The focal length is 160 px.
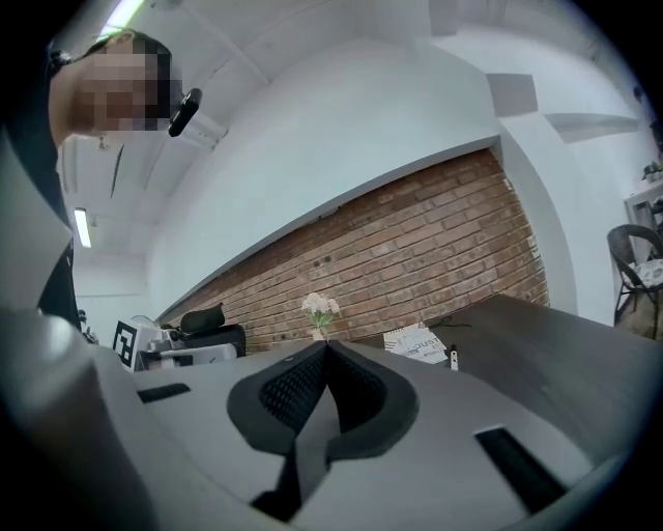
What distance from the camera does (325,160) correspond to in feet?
2.29

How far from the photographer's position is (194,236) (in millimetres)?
1220

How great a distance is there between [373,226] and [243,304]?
106.1cm

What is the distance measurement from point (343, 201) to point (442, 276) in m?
0.58

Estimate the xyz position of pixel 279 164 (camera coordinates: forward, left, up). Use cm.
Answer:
(81.4, 30.6, 58.9)

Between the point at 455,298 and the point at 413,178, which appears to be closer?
the point at 455,298

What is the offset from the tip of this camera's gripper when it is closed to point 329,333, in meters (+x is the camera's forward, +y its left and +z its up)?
(0.707, -0.003, -0.330)

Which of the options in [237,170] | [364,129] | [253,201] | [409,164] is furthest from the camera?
[237,170]

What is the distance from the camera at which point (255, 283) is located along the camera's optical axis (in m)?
1.04

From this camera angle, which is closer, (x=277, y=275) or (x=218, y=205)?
(x=277, y=275)

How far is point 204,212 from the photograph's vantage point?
45.25 inches

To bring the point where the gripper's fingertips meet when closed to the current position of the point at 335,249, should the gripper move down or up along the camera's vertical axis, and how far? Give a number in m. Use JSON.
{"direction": "up", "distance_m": 0.127}

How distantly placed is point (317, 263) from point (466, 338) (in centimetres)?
73.1

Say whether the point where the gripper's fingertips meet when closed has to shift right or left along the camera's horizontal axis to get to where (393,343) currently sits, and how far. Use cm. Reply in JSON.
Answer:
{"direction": "right", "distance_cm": 22.7}

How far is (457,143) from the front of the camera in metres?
0.47

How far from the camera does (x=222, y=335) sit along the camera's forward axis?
814 millimetres

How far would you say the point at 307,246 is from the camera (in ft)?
2.89

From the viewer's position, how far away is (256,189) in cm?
87.8

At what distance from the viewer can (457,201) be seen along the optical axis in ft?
1.93

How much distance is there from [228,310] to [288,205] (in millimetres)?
1041

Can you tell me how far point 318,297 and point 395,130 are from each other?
865 millimetres

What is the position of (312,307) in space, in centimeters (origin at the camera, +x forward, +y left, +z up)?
(65.8, 7.9, -19.0)

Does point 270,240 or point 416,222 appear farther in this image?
point 270,240

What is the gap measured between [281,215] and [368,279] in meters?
0.56

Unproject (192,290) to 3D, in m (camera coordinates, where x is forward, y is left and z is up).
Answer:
(1.298, 1.437, -0.284)

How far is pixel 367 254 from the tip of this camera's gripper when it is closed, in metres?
0.68

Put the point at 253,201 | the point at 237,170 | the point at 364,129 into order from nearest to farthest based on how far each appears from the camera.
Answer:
the point at 364,129, the point at 253,201, the point at 237,170
